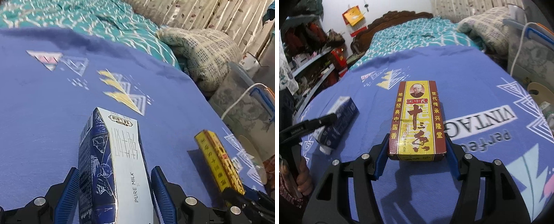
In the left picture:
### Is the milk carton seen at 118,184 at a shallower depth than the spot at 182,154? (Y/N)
Y

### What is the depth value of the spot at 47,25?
roughly 0.466 meters

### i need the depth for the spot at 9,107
roughly 0.147 meters

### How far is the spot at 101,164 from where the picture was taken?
roughly 0.100 meters

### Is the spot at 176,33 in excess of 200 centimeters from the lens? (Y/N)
N

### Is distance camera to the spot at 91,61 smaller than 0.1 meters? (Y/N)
N

